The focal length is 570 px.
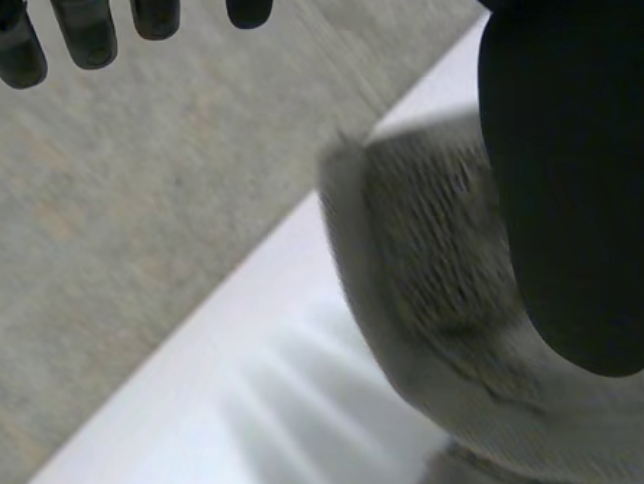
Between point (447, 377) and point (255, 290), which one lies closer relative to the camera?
point (447, 377)

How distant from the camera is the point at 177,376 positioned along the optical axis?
443 millimetres

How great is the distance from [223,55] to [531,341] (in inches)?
17.43

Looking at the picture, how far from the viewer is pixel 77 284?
497 millimetres

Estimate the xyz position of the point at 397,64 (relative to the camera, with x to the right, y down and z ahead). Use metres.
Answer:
(0.077, -0.185, 0.602)

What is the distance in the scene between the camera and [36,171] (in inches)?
18.62

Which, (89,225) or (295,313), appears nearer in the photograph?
(295,313)

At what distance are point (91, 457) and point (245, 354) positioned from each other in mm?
164

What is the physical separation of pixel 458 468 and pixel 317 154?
41.6 centimetres

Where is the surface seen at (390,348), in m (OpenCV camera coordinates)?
(0.018, 0.029, 0.160)

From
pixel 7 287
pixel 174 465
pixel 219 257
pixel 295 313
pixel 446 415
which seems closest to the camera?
pixel 446 415

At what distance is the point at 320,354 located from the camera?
324 millimetres

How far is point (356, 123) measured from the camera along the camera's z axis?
0.591 meters

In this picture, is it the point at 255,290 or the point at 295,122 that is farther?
the point at 295,122

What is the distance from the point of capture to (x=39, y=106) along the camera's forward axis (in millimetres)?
469

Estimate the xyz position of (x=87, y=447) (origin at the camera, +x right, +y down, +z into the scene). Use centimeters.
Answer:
(-19.8, 17.3, 46.1)

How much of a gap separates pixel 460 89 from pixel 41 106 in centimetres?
36.4

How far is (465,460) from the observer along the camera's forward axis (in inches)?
7.85

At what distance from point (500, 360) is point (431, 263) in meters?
0.034

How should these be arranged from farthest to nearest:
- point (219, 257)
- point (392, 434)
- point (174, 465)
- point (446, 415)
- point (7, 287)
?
point (219, 257), point (7, 287), point (174, 465), point (392, 434), point (446, 415)

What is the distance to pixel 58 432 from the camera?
1.649ft

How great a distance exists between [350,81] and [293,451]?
412 mm

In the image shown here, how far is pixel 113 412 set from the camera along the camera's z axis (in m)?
0.482
